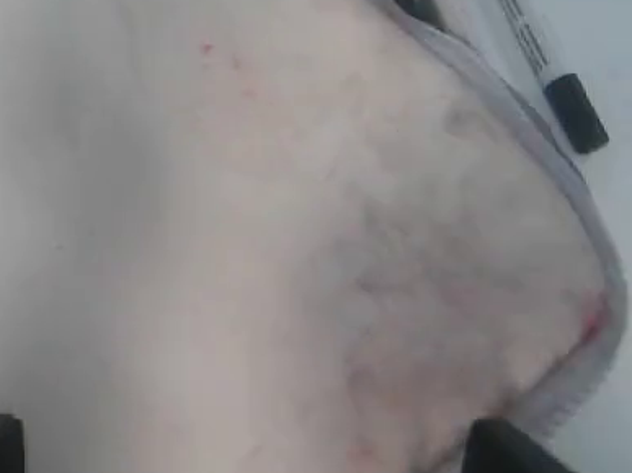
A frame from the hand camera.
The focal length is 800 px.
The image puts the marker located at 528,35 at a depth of 34.7 cm.
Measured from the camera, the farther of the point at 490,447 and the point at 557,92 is the point at 557,92.
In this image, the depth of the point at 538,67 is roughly 34.3 cm.
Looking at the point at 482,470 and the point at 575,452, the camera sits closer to the point at 482,470.
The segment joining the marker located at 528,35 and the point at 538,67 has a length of 1.5 cm.
